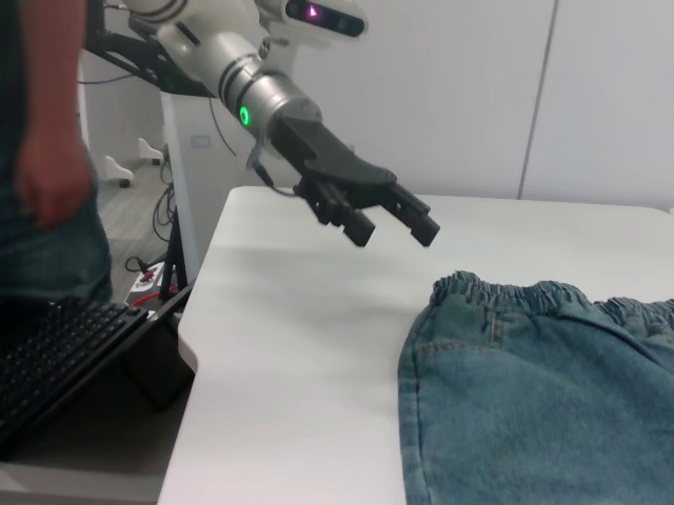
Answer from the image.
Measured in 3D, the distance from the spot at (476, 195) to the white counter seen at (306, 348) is 44.6 cm.
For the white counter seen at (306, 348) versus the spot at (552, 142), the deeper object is the spot at (552, 142).
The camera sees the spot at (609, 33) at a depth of 74.5 cm.
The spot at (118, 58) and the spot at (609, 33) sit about 100.7 cm from each other.
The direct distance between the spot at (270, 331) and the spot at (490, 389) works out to 16.9 cm.
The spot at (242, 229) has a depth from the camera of 68.0 cm.
